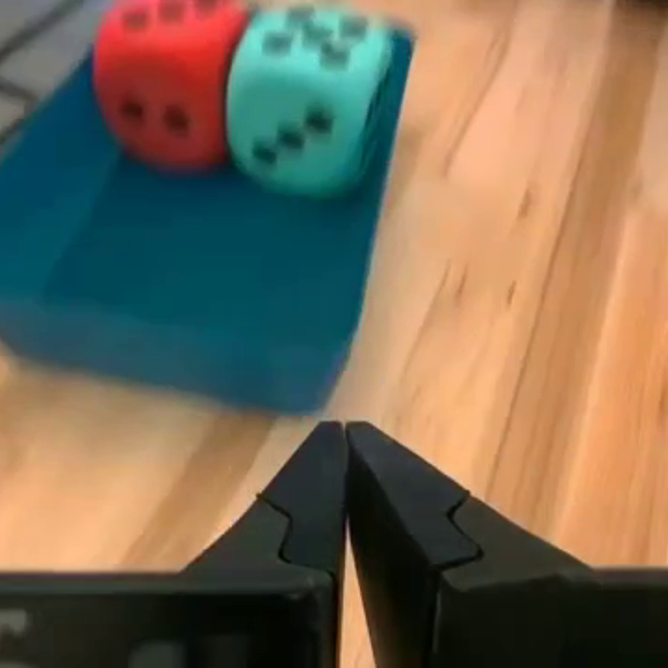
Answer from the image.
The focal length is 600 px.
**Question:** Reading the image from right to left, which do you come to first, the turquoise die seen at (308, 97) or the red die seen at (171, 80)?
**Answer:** the turquoise die

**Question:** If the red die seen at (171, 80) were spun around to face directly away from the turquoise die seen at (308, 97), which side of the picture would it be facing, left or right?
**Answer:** left

